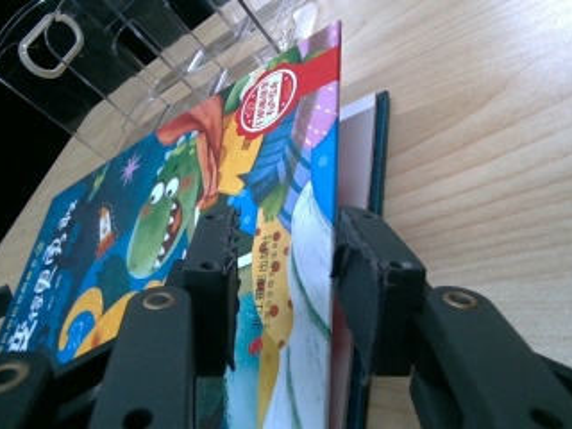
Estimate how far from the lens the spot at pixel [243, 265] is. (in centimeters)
12.6
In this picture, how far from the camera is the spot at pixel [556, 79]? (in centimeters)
14.0
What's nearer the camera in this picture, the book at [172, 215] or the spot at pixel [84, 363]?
spot at pixel [84, 363]
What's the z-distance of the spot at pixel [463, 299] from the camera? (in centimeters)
7.1
